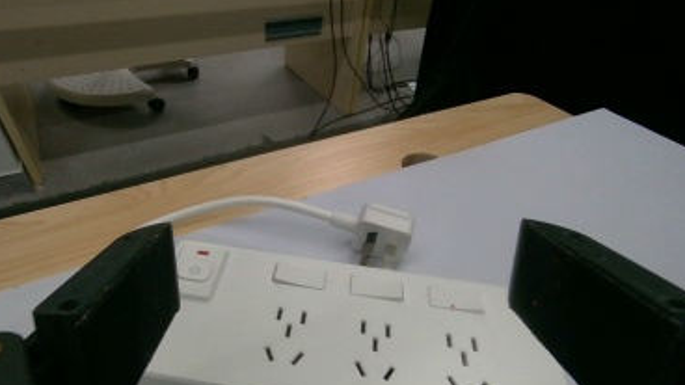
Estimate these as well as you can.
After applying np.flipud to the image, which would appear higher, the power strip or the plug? the power strip
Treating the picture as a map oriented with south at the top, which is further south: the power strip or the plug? the plug
